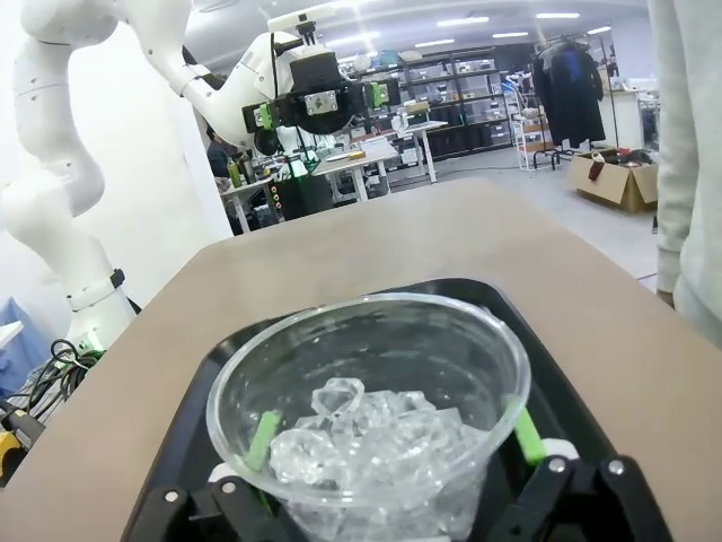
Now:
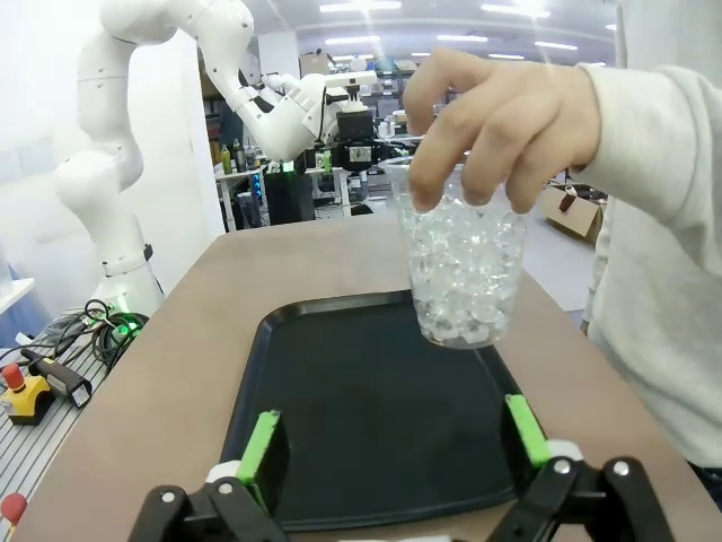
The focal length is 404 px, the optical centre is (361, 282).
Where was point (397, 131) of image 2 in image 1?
[411, 122]
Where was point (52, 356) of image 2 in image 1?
[26, 407]
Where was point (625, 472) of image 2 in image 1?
on the gripper
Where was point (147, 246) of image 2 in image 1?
[116, 271]
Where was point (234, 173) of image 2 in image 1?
[243, 185]
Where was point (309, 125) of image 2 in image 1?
[262, 88]
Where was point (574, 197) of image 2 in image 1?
[602, 163]
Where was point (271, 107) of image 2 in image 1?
[223, 82]
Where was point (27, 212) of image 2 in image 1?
[31, 254]
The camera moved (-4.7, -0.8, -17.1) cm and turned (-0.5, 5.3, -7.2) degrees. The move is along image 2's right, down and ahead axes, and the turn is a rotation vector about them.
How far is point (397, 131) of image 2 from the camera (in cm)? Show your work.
In image 1: (411, 122)
Lens distortion: too large to triangulate
Estimated depth ~ 441.5 cm
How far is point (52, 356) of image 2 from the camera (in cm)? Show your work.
In image 1: (26, 407)
Lens distortion: too large to triangulate
Estimated depth ~ 63.9 cm
